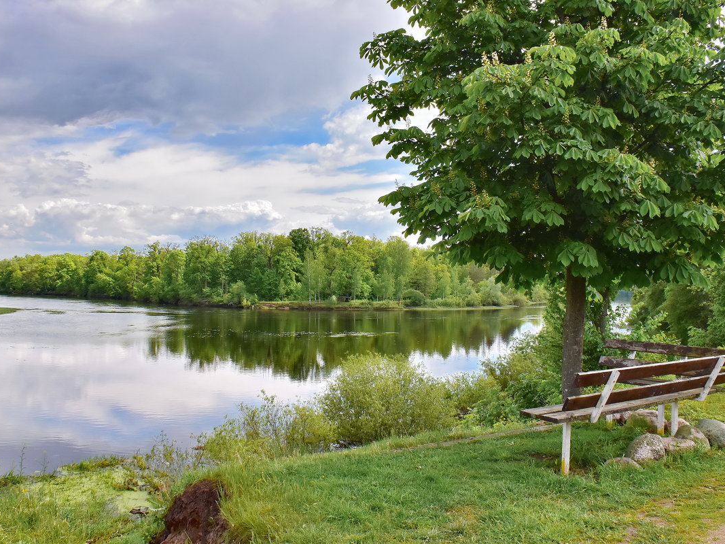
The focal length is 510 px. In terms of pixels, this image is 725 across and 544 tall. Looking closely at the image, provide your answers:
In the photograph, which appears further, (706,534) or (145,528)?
(145,528)

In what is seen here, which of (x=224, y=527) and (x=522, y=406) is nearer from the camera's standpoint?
(x=224, y=527)

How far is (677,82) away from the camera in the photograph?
20.3 feet

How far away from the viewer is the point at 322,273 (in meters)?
75.7

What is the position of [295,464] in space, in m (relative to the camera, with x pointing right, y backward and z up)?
(-0.86, -6.56, -2.47)

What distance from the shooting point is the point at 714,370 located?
6.54 metres

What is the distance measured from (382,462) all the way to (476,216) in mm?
3240

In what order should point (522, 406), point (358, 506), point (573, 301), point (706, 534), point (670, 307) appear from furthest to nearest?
point (670, 307), point (522, 406), point (573, 301), point (358, 506), point (706, 534)

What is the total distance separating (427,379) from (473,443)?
8295 mm

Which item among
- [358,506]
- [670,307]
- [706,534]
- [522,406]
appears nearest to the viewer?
[706,534]

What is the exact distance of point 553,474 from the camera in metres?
5.28

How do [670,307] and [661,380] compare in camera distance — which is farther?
[670,307]

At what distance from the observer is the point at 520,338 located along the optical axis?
21963mm

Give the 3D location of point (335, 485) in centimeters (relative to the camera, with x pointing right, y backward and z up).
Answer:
(-29, -542, -226)

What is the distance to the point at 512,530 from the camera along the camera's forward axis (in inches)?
159

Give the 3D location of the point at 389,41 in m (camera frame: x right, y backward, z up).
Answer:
(0.41, -7.63, 3.45)

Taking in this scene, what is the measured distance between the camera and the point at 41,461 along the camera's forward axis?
13185 millimetres

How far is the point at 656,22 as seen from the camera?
6241 millimetres

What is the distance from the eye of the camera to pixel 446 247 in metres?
6.76

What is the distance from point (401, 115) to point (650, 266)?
4.04m

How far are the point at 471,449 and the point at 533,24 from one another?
550cm

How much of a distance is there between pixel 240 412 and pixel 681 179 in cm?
1496

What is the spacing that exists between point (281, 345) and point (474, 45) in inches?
1128
